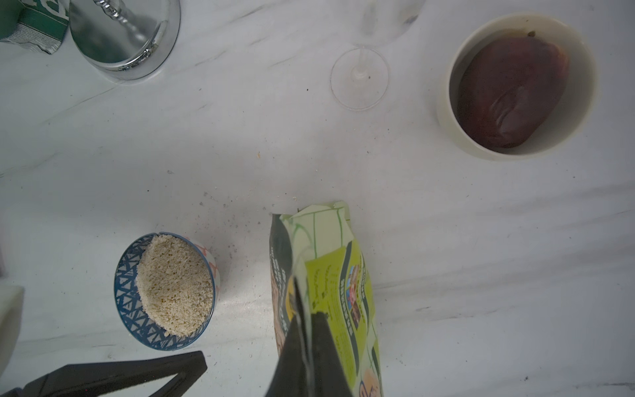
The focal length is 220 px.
Please tell me the depth of the spot at pixel 392,209 as seen from the camera. No need to be exact.
Answer:
around 10 inches
Next: the breakfast bowl located at 126,309 or the small white bowl located at 446,103, which is closer to the camera?
Answer:
the small white bowl
Which lies at the greater depth: the spot at pixel 533,45 or the spot at pixel 60,36?
Answer:
the spot at pixel 60,36
